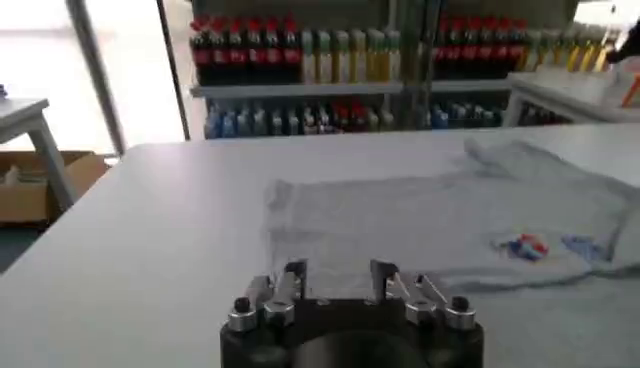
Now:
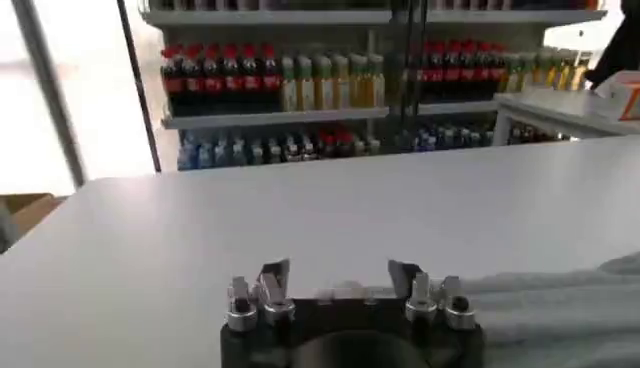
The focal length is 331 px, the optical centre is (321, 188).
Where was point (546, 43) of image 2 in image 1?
[576, 18]
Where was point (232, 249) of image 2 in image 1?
[241, 203]
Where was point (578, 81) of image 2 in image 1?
[602, 61]
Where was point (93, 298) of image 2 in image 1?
[143, 230]
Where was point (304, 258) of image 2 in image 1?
[294, 213]
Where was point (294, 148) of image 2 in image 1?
[311, 119]
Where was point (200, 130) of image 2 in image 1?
[225, 99]
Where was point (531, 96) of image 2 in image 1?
[545, 78]
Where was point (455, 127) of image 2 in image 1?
[470, 104]
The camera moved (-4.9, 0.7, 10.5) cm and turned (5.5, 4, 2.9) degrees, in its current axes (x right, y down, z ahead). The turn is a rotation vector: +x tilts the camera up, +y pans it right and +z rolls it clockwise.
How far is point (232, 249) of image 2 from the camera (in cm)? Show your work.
Match in image 1: (241, 203)
Lens distortion: small
With the camera's turn undone = (241, 203) rotated by (-5.5, -4, -2.9) degrees = (217, 240)
Shift in x = 217 - 232 = -15 px
Pixels from centre = 217 - 321 = -104 px
Depth = (focal length * move right - pixels from centre * move ahead) / shift = (331 * (-4.9) - (-104) * 10.5) / (-15) = (-1621.9 - (-1092)) / (-15) = -529.9 / (-15) = 35.3 cm
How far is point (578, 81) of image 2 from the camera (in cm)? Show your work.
Match in image 1: (602, 61)
Lens distortion: small
With the camera's turn undone = (602, 61) rotated by (-5.5, -4, -2.9) degrees = (551, 90)
Shift in x = 551 - 578 = -27 px
Pixels from centre = 551 - 321 = 230 px
Depth = (focal length * move right - pixels from centre * move ahead) / shift = (331 * (-4.9) - 230 * 10.5) / (-27) = (-1621.9 - 2415) / (-27) = -4036.9 / (-27) = 149.5 cm
